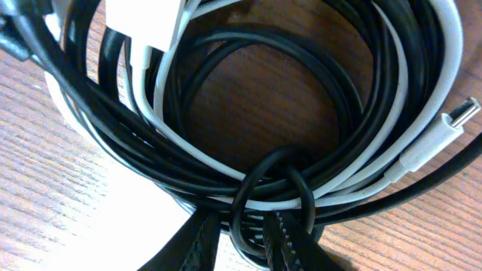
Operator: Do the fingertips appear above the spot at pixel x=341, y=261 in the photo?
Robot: yes
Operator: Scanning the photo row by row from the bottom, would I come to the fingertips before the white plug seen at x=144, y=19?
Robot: yes
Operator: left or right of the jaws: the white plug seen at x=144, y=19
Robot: left
